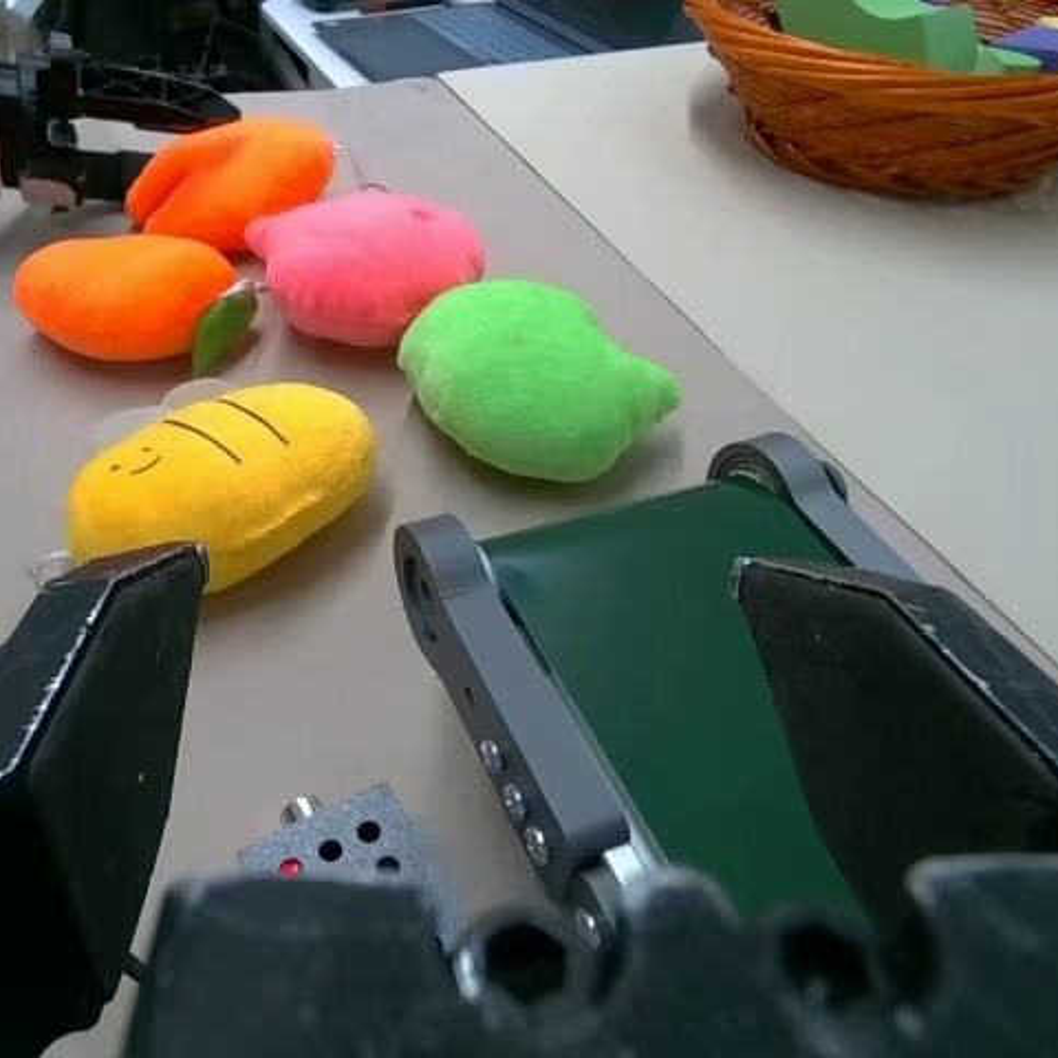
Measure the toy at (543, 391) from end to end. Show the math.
Real span ≈ 9.0 cm
Edge pixels: (436, 302), (619, 455)
Span in the image = √((619 - 436)² + (455 - 302)²) = 239 px
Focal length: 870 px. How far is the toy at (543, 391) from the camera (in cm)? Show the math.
Depth = focal length × real span / span in the image = 870 × 9.0 / 239 = 32.8 cm
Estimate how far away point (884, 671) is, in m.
0.074
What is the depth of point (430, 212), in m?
0.372
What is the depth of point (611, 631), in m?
0.213
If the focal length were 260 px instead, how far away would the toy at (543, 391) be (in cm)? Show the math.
Depth = focal length × real span / span in the image = 260 × 9.0 / 239 = 9.8 cm
